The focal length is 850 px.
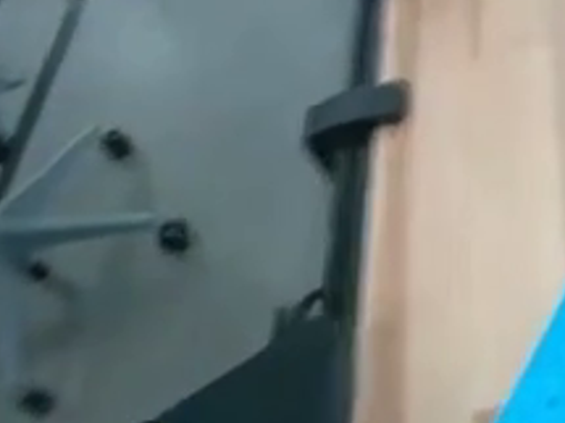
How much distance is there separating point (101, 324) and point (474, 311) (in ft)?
4.736

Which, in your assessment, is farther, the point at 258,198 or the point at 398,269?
the point at 258,198

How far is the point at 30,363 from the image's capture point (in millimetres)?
1762

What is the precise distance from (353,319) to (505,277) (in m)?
0.072

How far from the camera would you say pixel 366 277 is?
0.391m

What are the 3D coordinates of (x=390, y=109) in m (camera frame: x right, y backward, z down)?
(0.057, -0.438, -0.053)

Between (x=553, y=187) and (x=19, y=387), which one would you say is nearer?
(x=553, y=187)

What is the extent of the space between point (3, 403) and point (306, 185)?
0.694 m

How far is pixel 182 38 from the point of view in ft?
7.331

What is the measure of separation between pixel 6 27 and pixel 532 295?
2705 mm

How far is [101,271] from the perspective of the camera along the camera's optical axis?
1812mm

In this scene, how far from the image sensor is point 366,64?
480 mm

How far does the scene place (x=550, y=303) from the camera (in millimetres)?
331

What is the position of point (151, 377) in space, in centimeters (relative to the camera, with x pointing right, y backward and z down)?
(-21.7, -156.6, 29.0)

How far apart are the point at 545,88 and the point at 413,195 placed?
0.275 ft

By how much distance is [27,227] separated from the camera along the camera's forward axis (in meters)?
1.817

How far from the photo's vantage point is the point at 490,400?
1.054ft

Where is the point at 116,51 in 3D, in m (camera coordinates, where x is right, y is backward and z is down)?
(-0.414, -2.366, -0.421)

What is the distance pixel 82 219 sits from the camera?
1785 millimetres

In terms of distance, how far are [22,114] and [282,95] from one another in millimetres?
849
